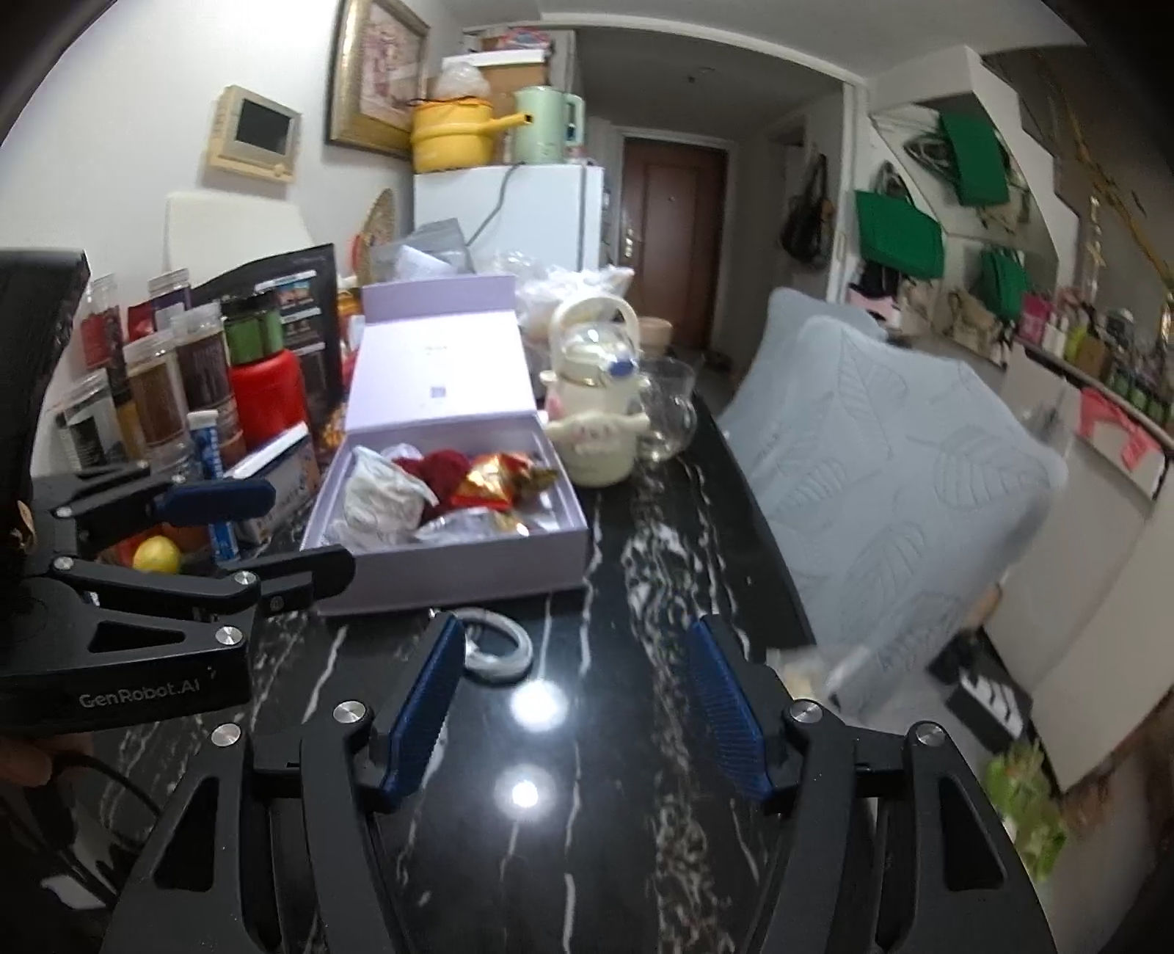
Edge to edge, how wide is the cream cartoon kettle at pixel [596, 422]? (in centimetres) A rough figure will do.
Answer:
9 cm or so.
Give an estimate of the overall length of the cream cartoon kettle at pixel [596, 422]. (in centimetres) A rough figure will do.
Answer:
I make the cream cartoon kettle at pixel [596, 422] about 19 cm.
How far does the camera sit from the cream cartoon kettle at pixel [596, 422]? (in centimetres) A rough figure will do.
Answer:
The camera is 42 cm from the cream cartoon kettle at pixel [596, 422].
